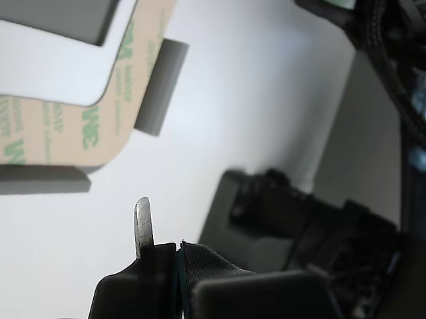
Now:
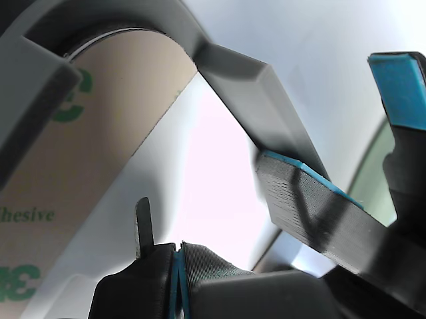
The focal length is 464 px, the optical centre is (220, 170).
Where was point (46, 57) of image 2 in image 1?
out of view
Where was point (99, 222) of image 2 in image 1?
out of view
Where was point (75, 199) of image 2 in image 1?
out of view
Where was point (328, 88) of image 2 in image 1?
out of view
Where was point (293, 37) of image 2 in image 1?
out of view
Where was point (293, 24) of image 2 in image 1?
out of view
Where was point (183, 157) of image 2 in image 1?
out of view
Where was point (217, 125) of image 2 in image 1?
out of view
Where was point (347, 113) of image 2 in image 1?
out of view
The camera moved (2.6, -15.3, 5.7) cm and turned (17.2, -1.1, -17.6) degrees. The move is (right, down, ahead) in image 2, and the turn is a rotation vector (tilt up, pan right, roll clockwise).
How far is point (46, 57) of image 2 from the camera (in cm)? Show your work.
Same point in image 1: out of view, so can't triangulate
Depth by eye ≈ 7.4 cm
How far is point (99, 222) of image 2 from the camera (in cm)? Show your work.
Same point in image 1: out of view, so can't triangulate
Depth by eye ≈ 11.7 cm
